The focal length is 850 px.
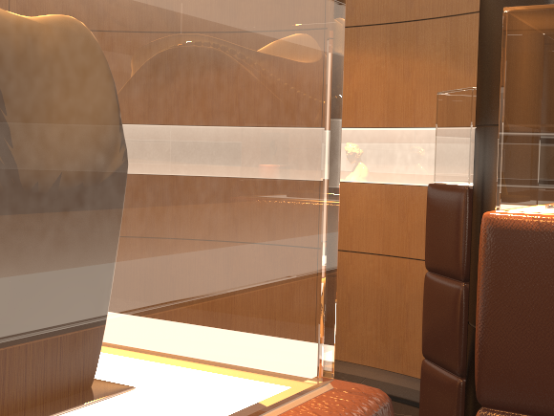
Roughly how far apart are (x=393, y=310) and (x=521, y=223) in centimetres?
412

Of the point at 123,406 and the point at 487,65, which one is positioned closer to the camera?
the point at 123,406

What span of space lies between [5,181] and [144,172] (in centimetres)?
6

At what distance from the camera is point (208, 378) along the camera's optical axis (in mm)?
341

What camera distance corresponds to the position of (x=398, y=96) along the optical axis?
600cm

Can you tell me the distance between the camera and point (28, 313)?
0.26 meters

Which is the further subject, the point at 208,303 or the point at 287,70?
the point at 287,70

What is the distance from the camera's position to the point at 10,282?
25cm

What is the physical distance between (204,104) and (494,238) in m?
1.82

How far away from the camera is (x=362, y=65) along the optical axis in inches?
244

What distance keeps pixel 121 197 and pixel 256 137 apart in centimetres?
9

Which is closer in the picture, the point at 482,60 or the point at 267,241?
the point at 267,241

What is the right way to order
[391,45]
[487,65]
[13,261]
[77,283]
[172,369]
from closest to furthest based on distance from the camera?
[13,261]
[77,283]
[172,369]
[487,65]
[391,45]

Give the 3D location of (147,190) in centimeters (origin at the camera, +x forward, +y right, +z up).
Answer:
(30, -5, 1)

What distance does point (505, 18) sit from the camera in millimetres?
2061

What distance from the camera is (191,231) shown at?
325 mm

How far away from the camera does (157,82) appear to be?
0.30m

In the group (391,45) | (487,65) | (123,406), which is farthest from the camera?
(391,45)

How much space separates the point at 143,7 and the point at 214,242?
0.32ft

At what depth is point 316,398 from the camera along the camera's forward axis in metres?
0.42

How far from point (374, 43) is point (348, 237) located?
4.72 ft

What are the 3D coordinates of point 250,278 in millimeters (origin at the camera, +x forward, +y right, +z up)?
(365, -11, -30)

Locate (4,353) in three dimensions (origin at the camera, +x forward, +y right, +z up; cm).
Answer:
(25, -8, -4)
